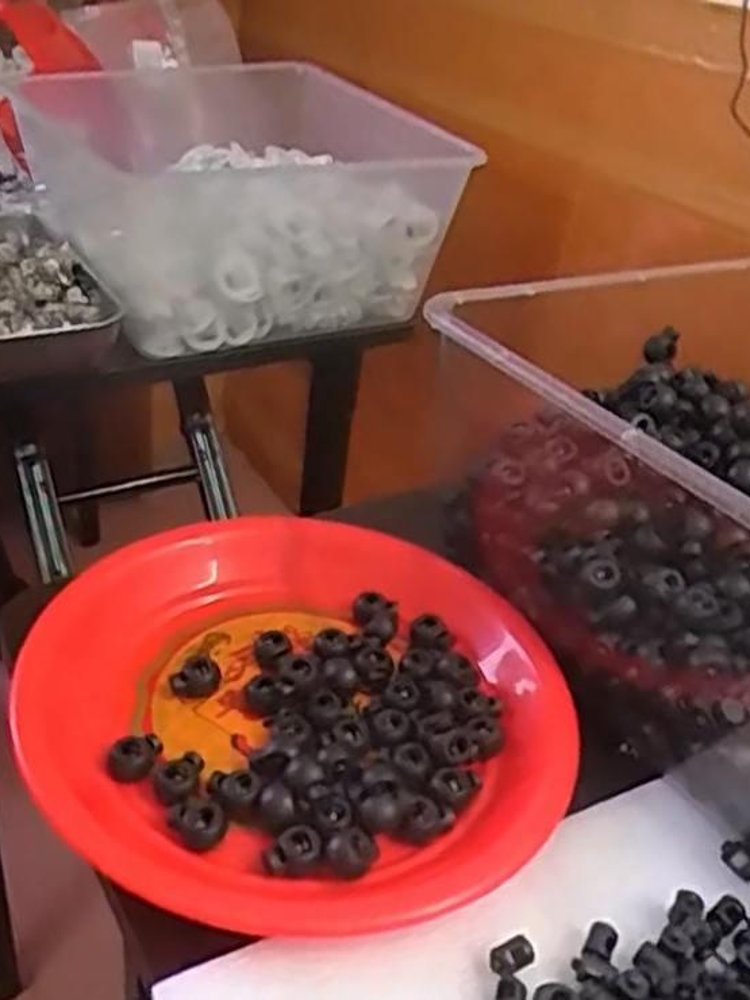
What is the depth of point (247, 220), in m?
0.763
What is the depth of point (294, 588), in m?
0.398
